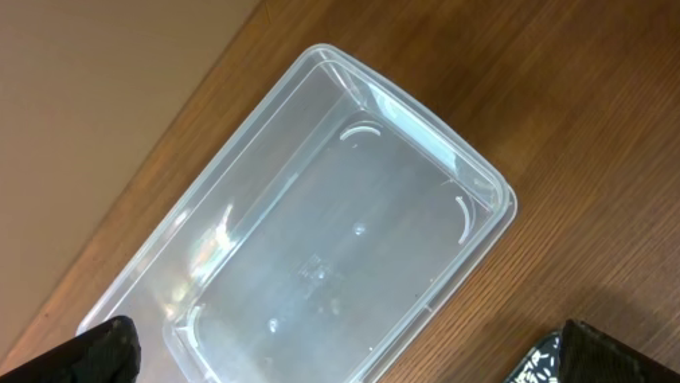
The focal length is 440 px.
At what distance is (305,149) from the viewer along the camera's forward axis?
41.4 cm

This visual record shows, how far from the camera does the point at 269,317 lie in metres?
0.407

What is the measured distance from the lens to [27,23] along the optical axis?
0.336 meters

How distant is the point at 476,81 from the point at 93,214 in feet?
1.429

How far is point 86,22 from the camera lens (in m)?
0.366

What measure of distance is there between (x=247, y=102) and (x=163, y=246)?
0.186 m

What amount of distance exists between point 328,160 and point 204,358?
0.736 ft

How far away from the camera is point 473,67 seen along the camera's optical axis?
0.383m

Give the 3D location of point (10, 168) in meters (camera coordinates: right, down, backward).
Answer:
(-0.299, -0.021, -0.395)

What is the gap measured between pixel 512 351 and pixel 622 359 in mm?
286

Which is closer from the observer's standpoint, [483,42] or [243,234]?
[483,42]

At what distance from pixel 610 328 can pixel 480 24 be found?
0.270 m

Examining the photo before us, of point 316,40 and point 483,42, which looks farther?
point 316,40

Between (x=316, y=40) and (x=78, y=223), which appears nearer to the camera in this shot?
(x=316, y=40)

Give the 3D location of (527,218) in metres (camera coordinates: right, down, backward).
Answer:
(0.149, 0.021, -0.344)

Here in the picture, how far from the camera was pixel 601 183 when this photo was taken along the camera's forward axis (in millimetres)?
329

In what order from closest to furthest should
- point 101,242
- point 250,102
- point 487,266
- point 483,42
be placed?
point 487,266 → point 483,42 → point 250,102 → point 101,242

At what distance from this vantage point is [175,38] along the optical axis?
43.7cm

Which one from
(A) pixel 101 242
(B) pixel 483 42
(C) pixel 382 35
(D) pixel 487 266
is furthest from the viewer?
(A) pixel 101 242

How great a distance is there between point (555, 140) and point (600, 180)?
0.045 metres

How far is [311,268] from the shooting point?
400 millimetres

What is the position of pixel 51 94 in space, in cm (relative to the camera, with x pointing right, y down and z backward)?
(-25.4, -8.6, -38.3)

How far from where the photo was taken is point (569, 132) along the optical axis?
0.344 m
